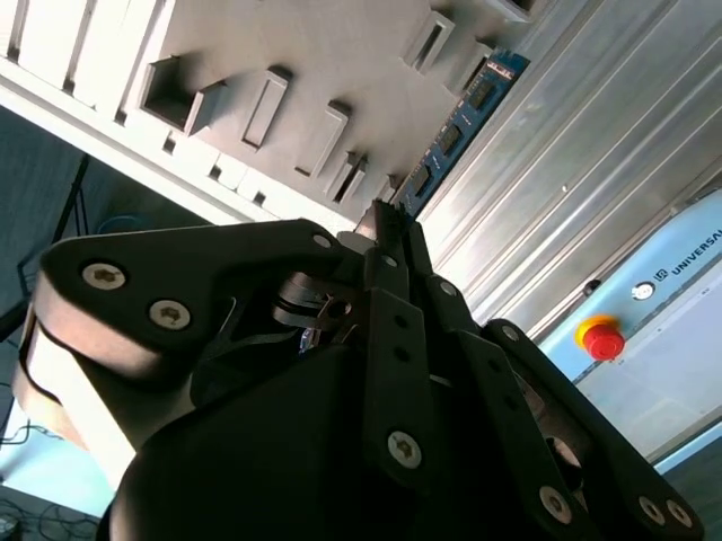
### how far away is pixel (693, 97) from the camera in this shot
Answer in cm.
31.1 cm, roughly.

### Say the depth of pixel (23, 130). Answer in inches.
It's about 45.1 in away.

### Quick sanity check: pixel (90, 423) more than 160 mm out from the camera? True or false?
false

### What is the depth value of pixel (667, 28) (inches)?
The camera is 11.4 in from pixel (667, 28).

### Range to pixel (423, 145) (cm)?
Around 33.0 cm.

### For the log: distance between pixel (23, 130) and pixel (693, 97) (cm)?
Estimated: 140.7 cm.

